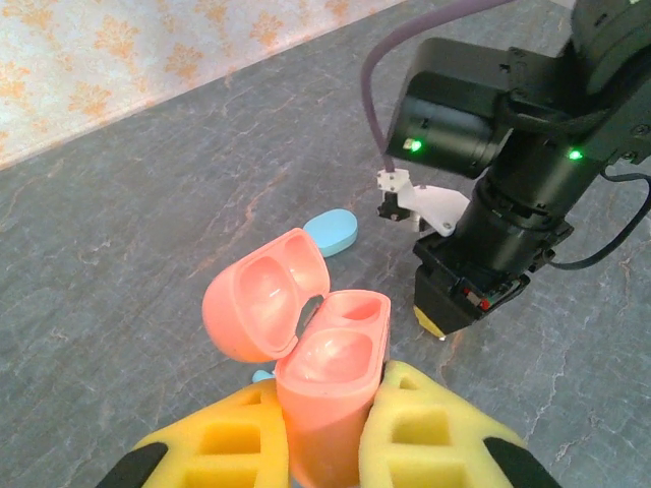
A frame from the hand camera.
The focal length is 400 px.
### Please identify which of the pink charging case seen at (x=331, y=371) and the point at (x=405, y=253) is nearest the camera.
The pink charging case seen at (x=331, y=371).

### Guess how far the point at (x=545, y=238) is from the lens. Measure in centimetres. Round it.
25 cm.

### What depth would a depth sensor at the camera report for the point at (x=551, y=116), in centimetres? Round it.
20 cm.

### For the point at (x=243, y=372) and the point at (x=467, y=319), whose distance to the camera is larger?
The point at (x=243, y=372).

